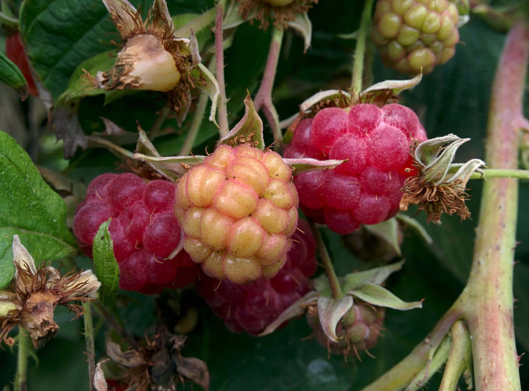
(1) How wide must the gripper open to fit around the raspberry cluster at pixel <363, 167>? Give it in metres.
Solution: Maybe 0.018 m.
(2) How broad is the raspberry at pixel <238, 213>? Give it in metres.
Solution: Probably around 0.017 m.
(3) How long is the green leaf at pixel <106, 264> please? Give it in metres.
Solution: Somewhere around 0.011 m.
